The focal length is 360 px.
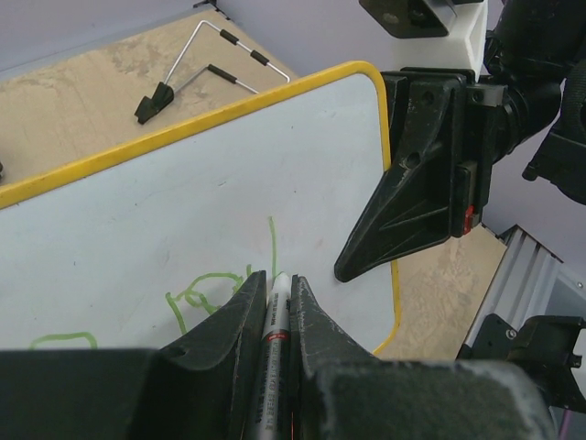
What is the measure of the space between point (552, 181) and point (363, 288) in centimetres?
14.5

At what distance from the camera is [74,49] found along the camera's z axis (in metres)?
0.546

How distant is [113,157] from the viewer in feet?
0.405

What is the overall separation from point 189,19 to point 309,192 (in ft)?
2.072

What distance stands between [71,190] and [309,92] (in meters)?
0.103

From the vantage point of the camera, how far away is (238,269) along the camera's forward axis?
0.168 m

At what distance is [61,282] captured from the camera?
125 mm

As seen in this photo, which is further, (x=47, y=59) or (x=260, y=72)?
(x=260, y=72)

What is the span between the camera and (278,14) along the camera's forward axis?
0.670m

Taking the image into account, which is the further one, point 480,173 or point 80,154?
point 80,154

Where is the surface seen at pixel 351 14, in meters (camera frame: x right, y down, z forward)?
(0.087, -0.344, 0.585)

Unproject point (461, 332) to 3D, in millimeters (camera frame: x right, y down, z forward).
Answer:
(227, 153, 496)

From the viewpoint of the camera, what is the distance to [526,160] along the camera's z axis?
21.58 inches

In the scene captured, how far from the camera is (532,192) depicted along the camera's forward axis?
573mm

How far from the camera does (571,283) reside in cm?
59.6

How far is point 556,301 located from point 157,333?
2.085 ft

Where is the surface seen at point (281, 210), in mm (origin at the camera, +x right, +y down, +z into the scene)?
(-8, -6, 173)

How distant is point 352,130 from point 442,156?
0.060 m

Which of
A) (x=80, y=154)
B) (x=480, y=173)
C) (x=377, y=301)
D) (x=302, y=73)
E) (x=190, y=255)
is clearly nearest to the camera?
(x=190, y=255)

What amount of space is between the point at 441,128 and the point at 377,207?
56 mm

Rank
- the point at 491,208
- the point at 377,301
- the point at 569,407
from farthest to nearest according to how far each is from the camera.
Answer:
the point at 491,208, the point at 569,407, the point at 377,301

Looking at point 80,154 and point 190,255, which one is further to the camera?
point 80,154

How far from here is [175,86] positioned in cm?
56.2
